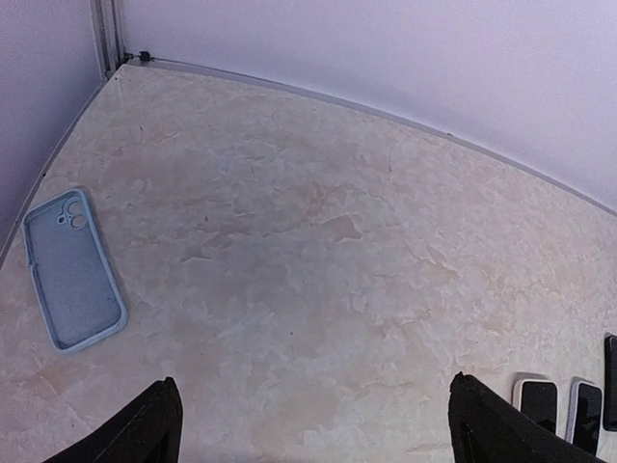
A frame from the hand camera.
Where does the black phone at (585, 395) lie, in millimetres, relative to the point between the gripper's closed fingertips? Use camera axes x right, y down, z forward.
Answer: (360, 163, 210)
